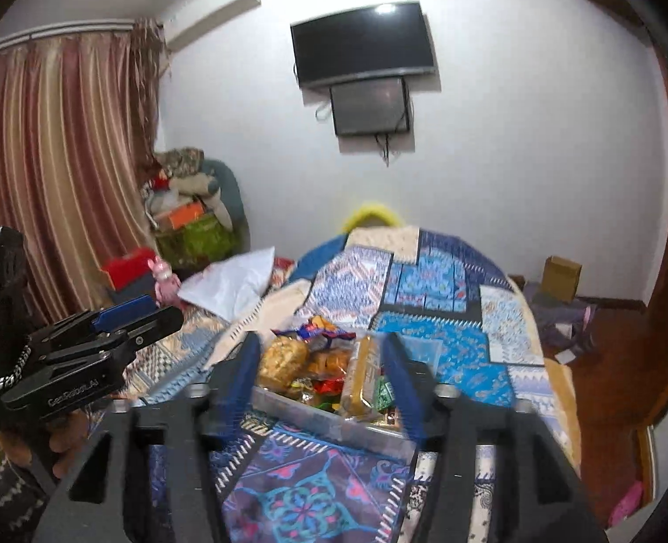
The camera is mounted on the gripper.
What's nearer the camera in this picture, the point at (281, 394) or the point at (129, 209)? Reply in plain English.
Between the point at (281, 394) and the point at (129, 209), the one that comes first in depth is the point at (281, 394).
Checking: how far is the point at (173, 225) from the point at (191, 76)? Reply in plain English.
A straight line from the point at (173, 225) to the point at (191, 76) would be 119 cm long.
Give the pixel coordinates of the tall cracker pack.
(361, 377)
